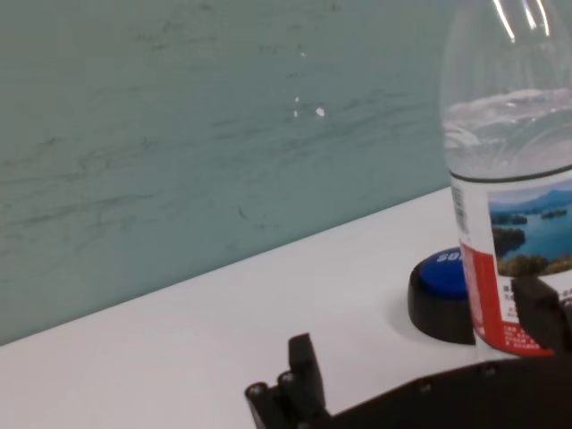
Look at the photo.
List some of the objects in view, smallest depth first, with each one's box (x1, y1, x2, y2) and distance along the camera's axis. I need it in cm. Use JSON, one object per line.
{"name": "clear plastic water bottle", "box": [441, 0, 572, 358], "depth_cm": 22.6}
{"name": "blue and black button", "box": [408, 248, 475, 344], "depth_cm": 33.8}

